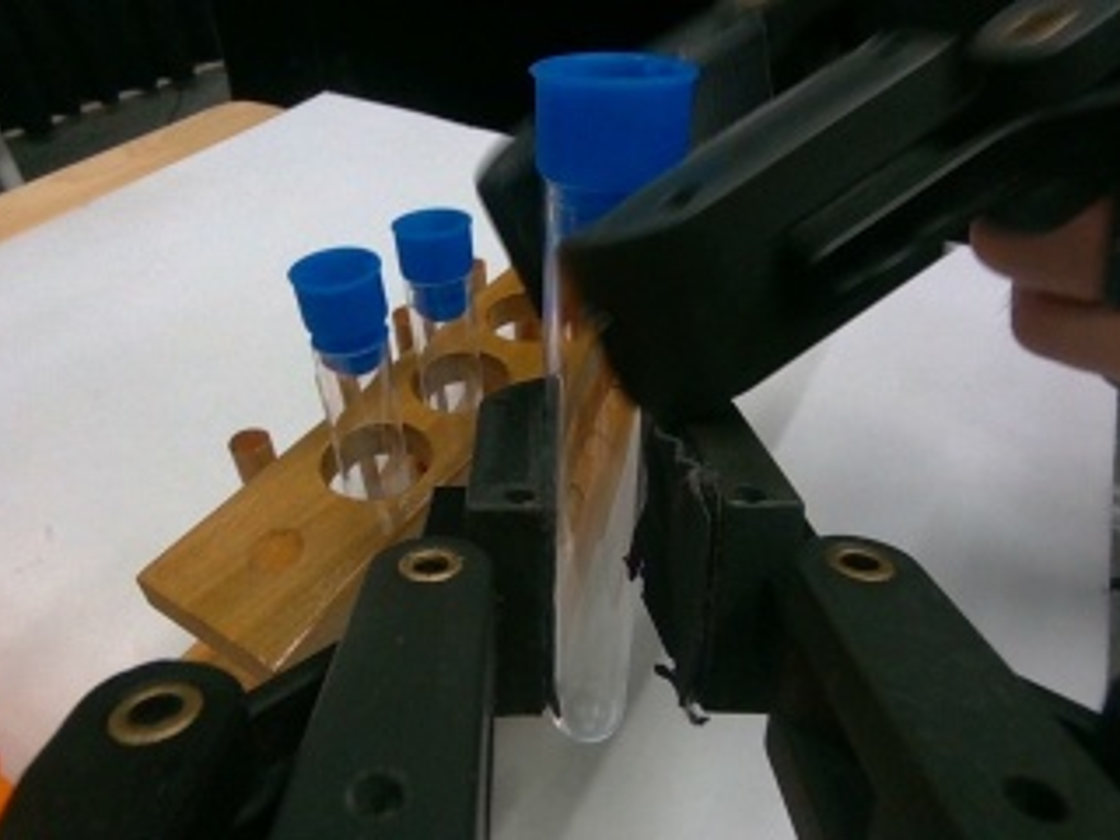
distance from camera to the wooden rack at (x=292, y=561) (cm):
13.7
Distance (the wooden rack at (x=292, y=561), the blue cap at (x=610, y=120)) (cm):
10.2
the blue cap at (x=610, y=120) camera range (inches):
2.5
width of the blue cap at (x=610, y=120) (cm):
1.4
